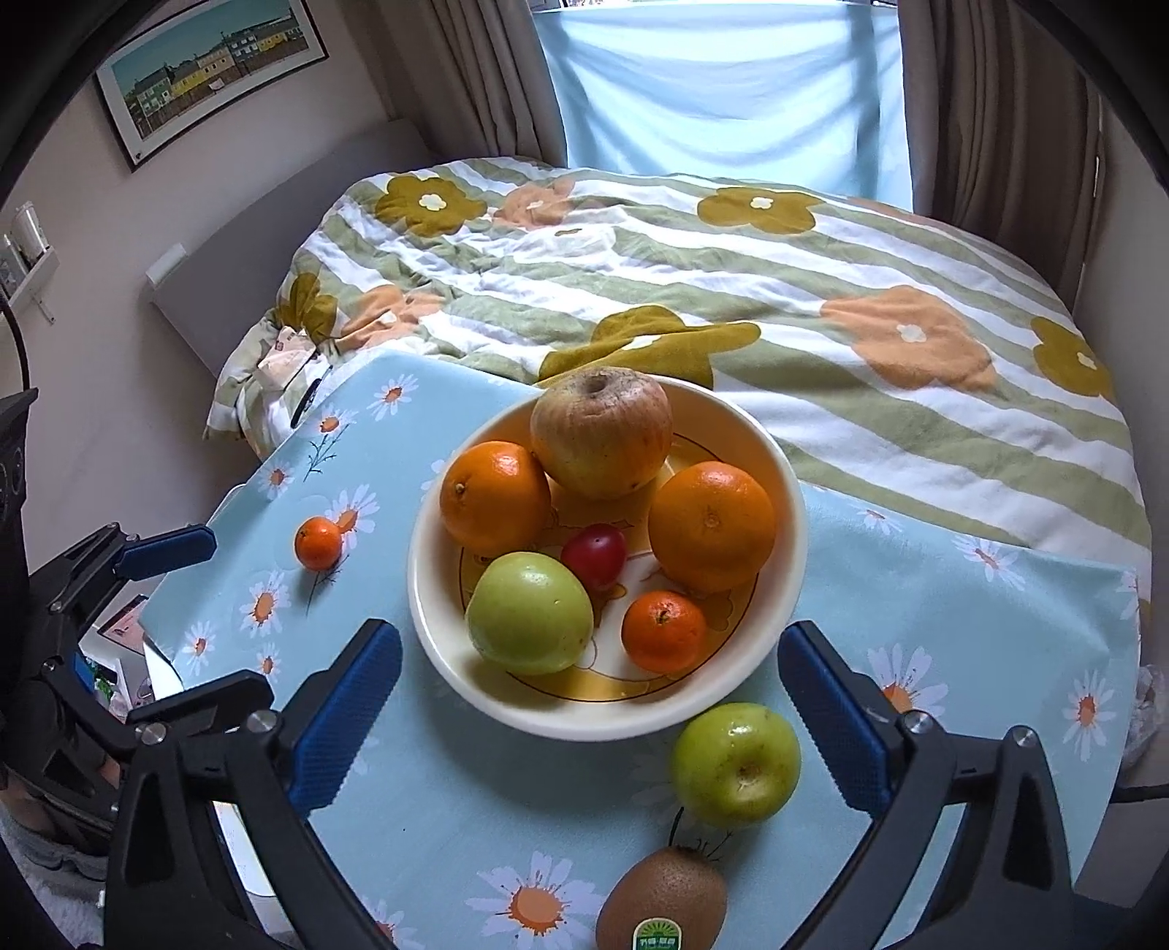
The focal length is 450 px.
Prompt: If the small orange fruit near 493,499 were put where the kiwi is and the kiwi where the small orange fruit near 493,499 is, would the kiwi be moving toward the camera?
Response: no

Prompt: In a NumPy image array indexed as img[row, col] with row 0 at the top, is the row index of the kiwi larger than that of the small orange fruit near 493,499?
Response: yes

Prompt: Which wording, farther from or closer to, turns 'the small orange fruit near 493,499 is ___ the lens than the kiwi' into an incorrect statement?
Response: closer to

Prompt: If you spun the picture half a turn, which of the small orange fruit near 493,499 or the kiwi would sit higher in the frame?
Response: the kiwi

